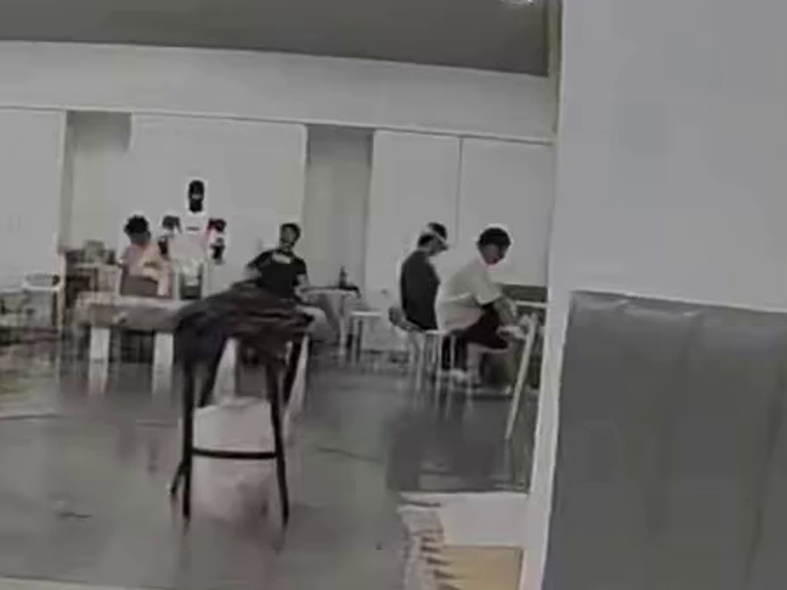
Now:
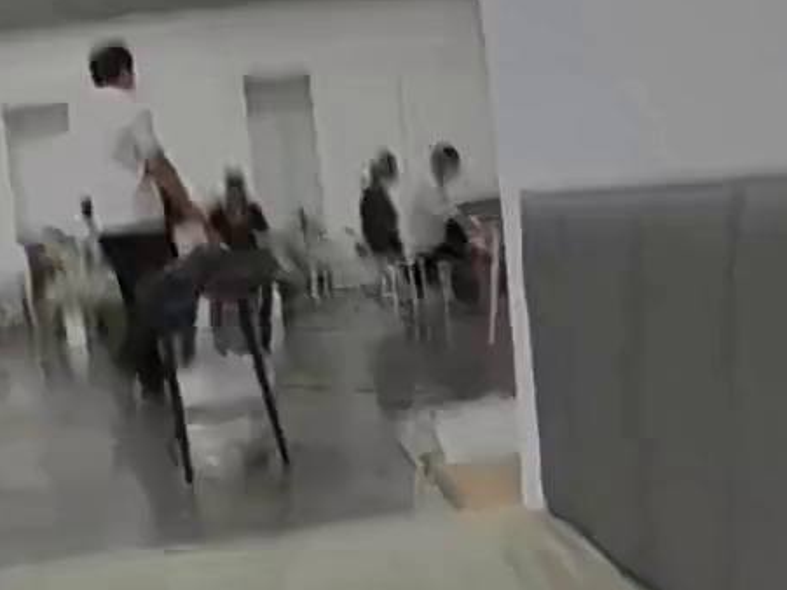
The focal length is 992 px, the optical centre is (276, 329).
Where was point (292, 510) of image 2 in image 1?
[283, 568]
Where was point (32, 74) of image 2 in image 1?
[102, 82]
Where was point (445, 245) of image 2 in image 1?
[479, 326]
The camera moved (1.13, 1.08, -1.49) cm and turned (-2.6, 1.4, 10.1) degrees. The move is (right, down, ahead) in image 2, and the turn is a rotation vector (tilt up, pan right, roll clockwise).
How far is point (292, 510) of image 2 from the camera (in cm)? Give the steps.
Match in image 1: (283, 568)
Lens distortion: small
Corrected for the turn = (283, 568) rotated by (2.6, -1.4, -10.1) degrees = (296, 518)
Parallax in y = 518 - 510 = 8 px, too small to triangulate
Estimated depth ≈ 293.8 cm
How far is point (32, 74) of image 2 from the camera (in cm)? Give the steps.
Match in image 1: (102, 82)
Lens distortion: too large to triangulate
Estimated depth ≈ 765.4 cm
